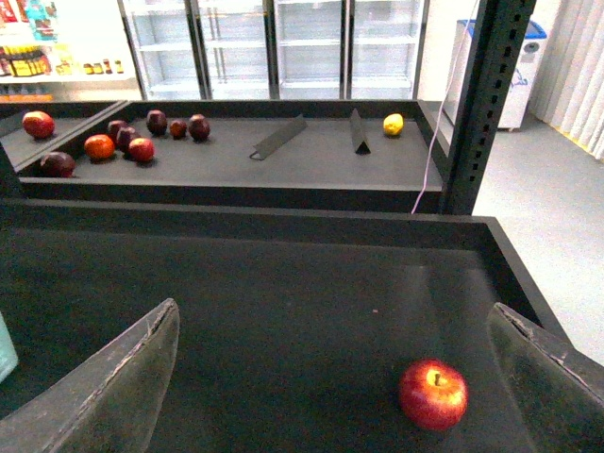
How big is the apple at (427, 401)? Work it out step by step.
Actual size ≈ 8.2 cm
Edge pixels: (414, 422), (451, 367)
Size in the image = √((451 - 414)² + (422 - 367)²) = 66 px
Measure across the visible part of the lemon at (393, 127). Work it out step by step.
Actual size ≈ 8.4 cm
Edge pixels: (393, 113), (393, 137)
Size in the image = 137 - 113 = 24 px
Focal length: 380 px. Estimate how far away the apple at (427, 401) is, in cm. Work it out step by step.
Depth = focal length · actual size / size in the image = 380 · 8.2 / 66 = 47.2 cm
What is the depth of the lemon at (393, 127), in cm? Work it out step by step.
Depth = focal length · actual size / size in the image = 380 · 8.4 / 24 = 133.0 cm
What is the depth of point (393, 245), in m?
0.804
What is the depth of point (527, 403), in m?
0.086
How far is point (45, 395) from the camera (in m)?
0.063
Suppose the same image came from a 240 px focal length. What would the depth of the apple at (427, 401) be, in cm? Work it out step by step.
Depth = focal length · actual size / size in the image = 240 · 8.2 / 66 = 29.8 cm
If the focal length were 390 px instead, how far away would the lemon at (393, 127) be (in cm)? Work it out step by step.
Depth = focal length · actual size / size in the image = 390 · 8.4 / 24 = 136.5 cm
